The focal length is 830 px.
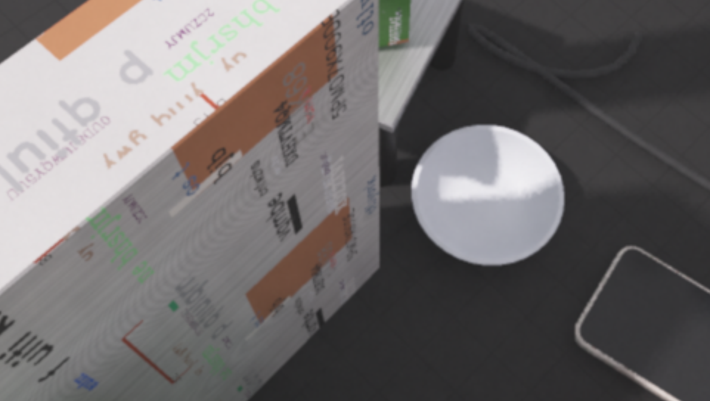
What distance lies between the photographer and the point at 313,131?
30.5 cm

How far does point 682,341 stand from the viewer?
1.589ft

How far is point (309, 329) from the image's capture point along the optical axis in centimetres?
48.9

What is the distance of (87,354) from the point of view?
11.34 inches

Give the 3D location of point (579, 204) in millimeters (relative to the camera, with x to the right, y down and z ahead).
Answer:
(147, 2, 534)

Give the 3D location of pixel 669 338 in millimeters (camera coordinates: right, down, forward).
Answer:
(190, 84, 485)

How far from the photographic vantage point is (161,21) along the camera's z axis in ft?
0.845

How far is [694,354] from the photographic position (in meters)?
0.481

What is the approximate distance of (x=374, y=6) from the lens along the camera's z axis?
0.274 metres

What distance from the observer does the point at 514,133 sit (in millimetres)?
526

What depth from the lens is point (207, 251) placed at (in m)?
0.305
